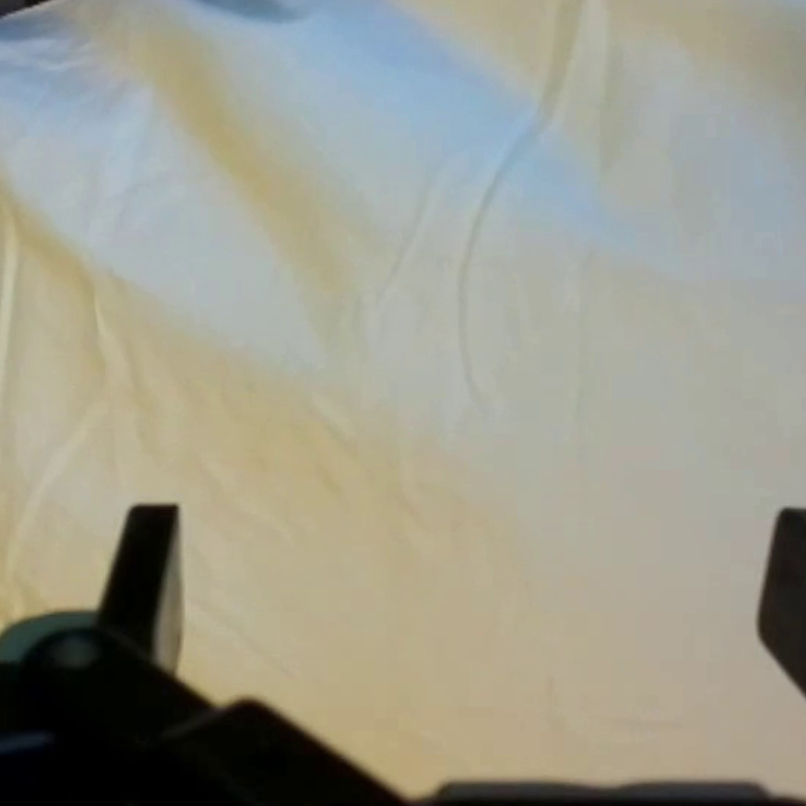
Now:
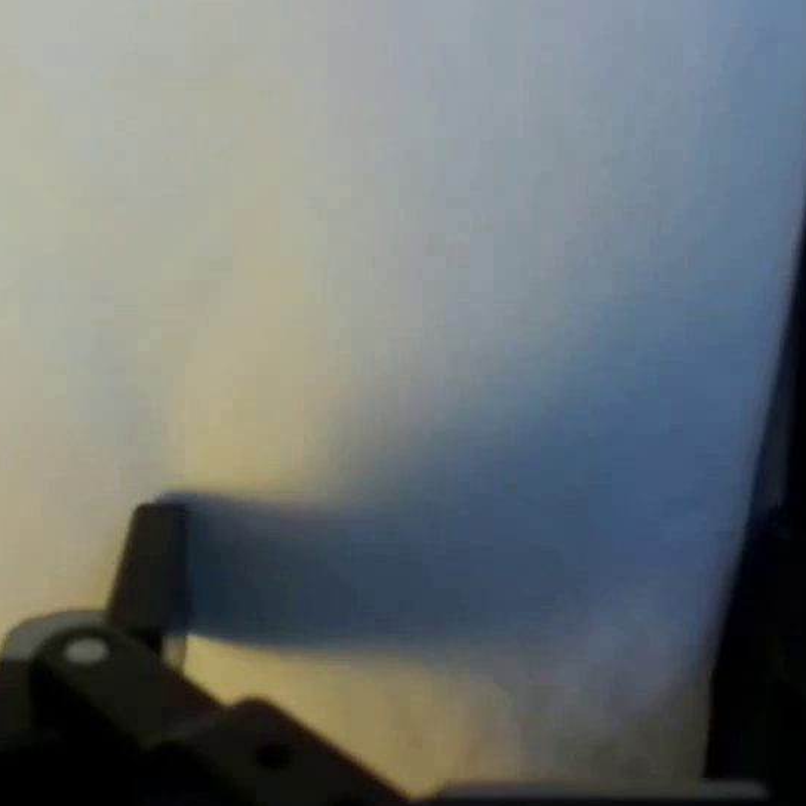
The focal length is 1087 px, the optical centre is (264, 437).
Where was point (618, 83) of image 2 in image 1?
out of view
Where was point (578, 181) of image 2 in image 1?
out of view
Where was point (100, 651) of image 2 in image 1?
on the gripper
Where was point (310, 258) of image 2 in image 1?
out of view
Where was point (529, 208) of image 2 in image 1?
out of view
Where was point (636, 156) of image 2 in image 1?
out of view
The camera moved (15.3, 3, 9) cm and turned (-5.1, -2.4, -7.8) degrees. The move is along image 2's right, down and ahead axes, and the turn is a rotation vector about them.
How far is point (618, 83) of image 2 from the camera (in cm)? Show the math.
Match in image 1: out of view, so can't triangulate
Depth by eye ≈ 12.5 cm
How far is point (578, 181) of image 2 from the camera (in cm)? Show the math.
Match in image 1: out of view, so can't triangulate
Depth by eye ≈ 12.7 cm
